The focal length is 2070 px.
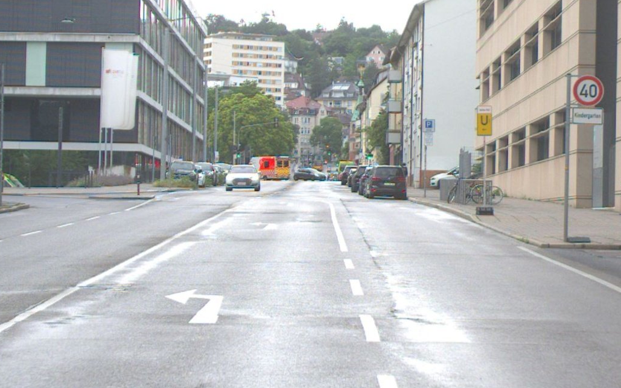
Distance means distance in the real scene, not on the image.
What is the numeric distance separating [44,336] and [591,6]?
59.6m

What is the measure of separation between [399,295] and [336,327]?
4629mm

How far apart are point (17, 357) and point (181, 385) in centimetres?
222

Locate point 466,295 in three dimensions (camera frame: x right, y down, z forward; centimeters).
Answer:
(177, 115, 2345)

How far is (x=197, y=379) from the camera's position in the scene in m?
14.1

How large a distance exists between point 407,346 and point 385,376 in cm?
264

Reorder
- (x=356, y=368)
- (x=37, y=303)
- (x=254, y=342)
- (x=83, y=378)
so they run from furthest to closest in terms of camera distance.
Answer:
(x=37, y=303) → (x=254, y=342) → (x=356, y=368) → (x=83, y=378)

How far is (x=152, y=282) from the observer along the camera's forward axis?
82.9 ft

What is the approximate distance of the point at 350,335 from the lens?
18.0 meters

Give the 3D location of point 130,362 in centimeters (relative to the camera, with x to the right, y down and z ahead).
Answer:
(-131, 122, 1504)

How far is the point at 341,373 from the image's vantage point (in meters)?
14.9

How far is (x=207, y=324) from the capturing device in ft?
62.9

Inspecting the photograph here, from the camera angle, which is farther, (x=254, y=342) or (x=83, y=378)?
(x=254, y=342)

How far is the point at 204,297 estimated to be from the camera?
22.6 metres

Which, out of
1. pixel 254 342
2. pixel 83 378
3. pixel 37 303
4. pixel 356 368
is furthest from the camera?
pixel 37 303

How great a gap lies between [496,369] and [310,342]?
2.50m

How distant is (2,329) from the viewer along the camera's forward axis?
58.9ft

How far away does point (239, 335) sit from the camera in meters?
17.9

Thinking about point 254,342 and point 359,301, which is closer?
point 254,342

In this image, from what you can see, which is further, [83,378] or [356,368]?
[356,368]

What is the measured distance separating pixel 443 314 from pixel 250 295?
10.3 ft

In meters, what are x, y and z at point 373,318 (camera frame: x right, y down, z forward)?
(0.61, 1.20, 19.98)

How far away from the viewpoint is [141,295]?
22788mm
